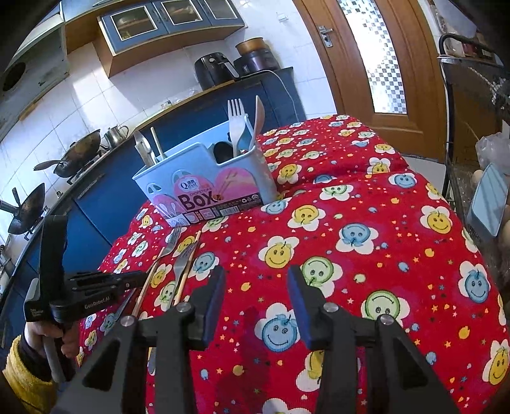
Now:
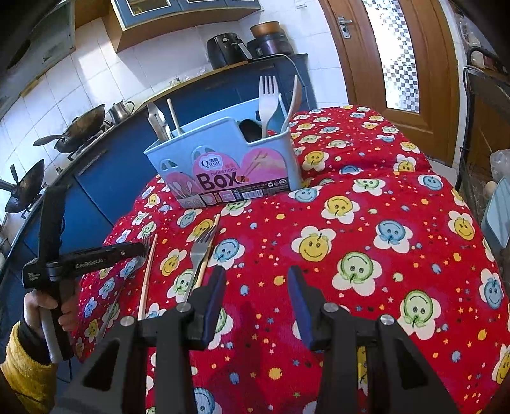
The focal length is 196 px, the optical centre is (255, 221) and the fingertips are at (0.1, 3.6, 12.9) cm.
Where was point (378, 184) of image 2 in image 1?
[346, 189]
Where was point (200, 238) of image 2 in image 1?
[183, 253]
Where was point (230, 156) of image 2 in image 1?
[205, 177]
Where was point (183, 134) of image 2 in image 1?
[163, 160]
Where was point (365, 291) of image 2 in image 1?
[324, 293]
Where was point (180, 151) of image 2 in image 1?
[162, 176]
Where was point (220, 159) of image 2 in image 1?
[196, 180]
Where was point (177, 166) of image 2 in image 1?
[161, 189]
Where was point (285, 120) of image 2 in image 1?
[251, 139]
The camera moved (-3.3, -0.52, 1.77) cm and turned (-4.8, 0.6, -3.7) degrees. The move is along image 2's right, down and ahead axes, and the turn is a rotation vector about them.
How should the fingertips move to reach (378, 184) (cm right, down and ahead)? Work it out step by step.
Same point in image 1: (346, 189)
Lens distortion: too large to triangulate
Depth by eye ≈ 18.3 cm
Right of the camera ≈ 13.6 cm
Down from the camera ≈ -4.1 cm
Offset = (right, down, depth) - fingertips = (13.6, -4.1, 18.3) - (0.1, 3.6, 12.9) = (13.5, -7.7, 5.4) cm
Would closing now pinch that exact spot? no
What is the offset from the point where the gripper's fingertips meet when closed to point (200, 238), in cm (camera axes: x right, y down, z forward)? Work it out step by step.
Same point in image 1: (183, 253)
Lens distortion: too large to triangulate
Depth by eye ≈ 21.6 cm
Right of the camera ≈ -6.3 cm
Down from the camera ≈ 1.9 cm
Offset = (right, down, depth) - fingertips = (-6.3, 1.9, 21.6) - (0.1, 3.6, 12.9) = (-6.4, -1.7, 8.7) cm
Would closing now pinch that exact spot? no
